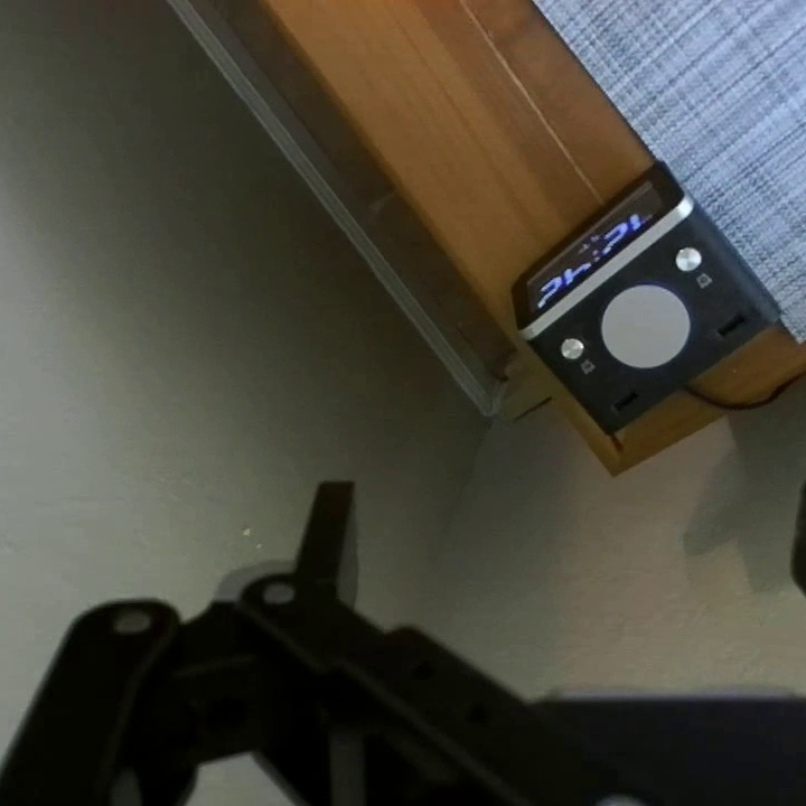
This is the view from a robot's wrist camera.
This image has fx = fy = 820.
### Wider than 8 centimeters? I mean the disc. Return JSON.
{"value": false}

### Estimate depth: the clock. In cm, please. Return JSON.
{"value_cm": 39.0}

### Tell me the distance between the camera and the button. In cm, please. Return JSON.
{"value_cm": 38.8}

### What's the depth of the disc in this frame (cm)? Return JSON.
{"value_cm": 37.6}

